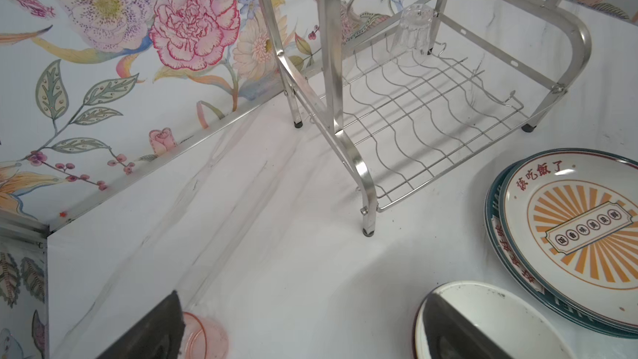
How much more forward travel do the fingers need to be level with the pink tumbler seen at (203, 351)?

approx. 5.0 inches

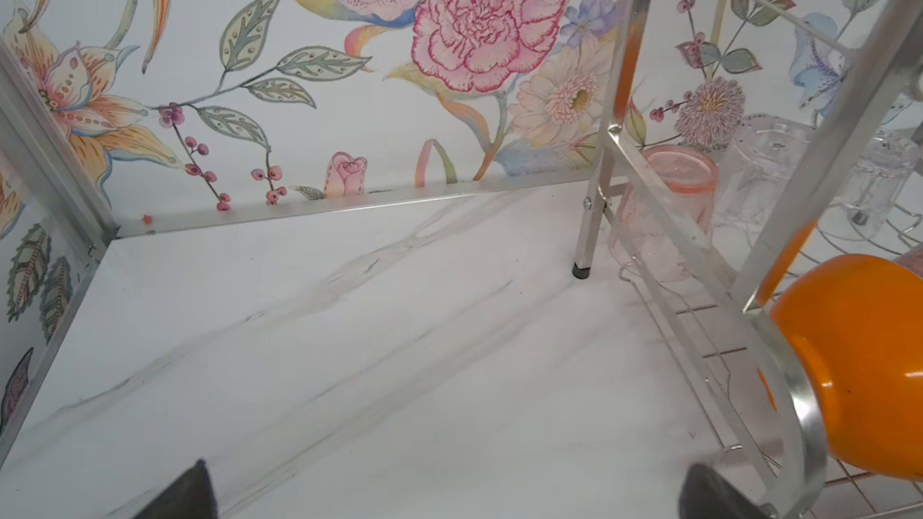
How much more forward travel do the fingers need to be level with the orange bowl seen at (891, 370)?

approx. 4.4 inches

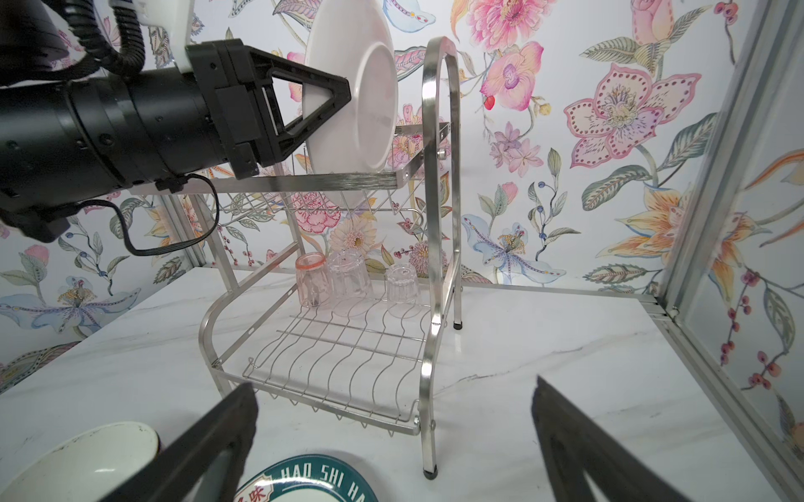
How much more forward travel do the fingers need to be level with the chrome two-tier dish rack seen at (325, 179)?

approx. 5.7 inches

